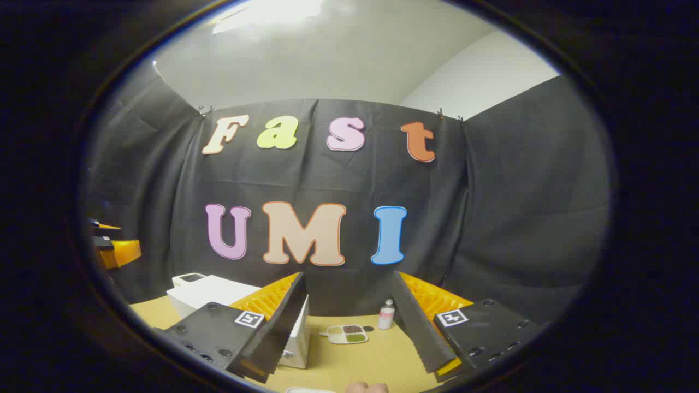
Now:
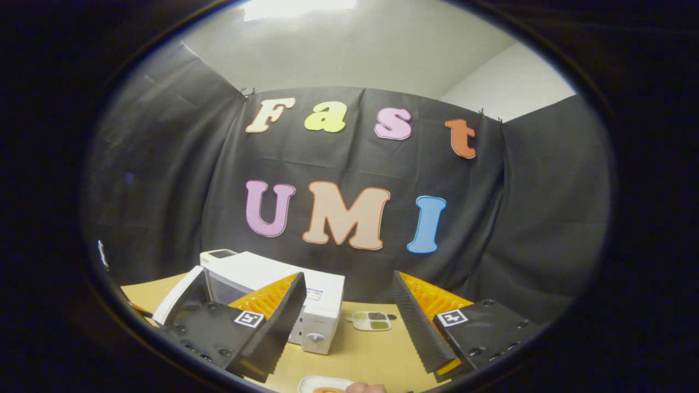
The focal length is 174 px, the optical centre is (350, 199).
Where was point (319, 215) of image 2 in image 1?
[276, 236]
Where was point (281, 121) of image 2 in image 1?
[235, 140]
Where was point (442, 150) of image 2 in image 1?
[398, 156]
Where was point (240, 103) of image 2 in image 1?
[197, 123]
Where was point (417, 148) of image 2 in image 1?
[372, 157]
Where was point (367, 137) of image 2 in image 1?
[320, 151]
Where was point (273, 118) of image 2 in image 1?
[227, 137]
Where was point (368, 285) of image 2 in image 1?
[339, 299]
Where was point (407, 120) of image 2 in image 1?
[360, 129]
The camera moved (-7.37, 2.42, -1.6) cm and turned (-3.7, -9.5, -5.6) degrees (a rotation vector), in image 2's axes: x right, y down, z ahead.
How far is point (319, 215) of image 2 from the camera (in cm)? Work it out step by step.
Same point in image 1: (276, 236)
Lens distortion: too large to triangulate
Depth ≈ 77.0 cm
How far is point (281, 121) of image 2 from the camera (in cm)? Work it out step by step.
Same point in image 1: (235, 140)
Lens distortion: too large to triangulate
Depth ≈ 82.8 cm
